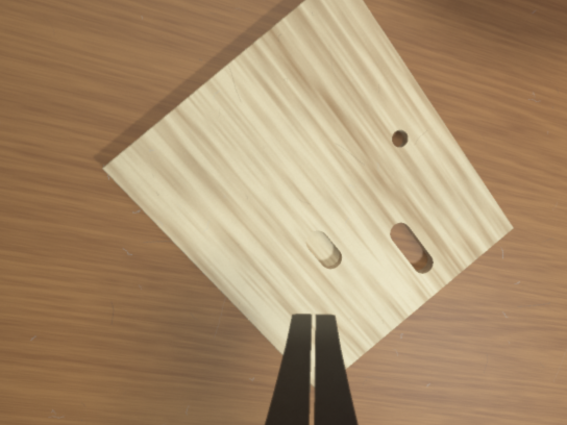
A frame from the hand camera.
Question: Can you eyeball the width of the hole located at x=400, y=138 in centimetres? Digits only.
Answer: 1

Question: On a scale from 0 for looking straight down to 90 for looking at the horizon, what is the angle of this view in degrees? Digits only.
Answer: 9

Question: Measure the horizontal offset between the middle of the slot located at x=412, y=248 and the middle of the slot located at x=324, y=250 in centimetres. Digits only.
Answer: 5

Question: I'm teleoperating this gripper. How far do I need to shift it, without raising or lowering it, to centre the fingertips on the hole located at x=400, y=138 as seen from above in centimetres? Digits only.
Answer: 9

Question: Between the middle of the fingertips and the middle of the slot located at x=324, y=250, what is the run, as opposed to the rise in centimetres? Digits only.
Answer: 3

